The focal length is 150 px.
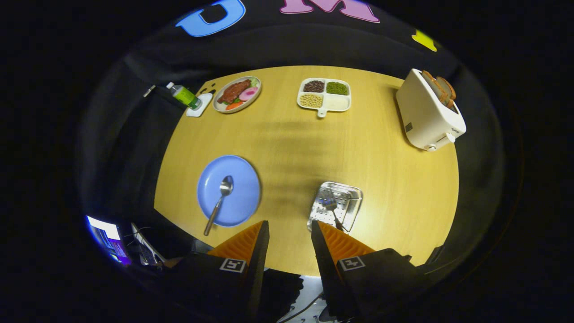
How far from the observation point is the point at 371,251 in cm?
7.6

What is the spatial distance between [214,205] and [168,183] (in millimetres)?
316

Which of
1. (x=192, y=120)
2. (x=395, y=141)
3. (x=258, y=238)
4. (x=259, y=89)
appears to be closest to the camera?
(x=258, y=238)

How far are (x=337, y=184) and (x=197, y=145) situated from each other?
1.622 ft

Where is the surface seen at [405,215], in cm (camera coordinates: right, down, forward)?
(28.1, 13.3, 25.8)

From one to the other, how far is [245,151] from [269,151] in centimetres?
7.6

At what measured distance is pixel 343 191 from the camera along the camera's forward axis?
0.278m

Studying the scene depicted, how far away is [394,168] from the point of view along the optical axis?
0.298 m

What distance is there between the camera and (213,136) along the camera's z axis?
0.455 meters

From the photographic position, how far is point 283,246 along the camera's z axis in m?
0.305

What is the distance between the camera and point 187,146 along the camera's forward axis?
0.481m

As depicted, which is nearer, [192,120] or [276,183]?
[276,183]

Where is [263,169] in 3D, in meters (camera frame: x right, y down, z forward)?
(-0.068, 0.007, 0.373)

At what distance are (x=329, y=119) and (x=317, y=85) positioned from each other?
0.161 m

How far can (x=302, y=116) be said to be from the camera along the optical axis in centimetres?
39.8

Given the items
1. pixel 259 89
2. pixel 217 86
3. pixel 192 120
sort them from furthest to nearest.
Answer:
pixel 217 86 → pixel 192 120 → pixel 259 89

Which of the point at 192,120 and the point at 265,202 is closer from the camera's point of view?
the point at 265,202

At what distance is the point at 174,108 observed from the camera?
2.393ft

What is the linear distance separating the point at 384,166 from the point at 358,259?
313 millimetres

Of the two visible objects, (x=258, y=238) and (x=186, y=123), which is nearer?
(x=258, y=238)

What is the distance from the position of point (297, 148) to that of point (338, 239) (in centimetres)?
29.5

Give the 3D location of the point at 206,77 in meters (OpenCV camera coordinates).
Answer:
(-0.511, -0.633, 0.623)

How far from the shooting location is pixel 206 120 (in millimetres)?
494
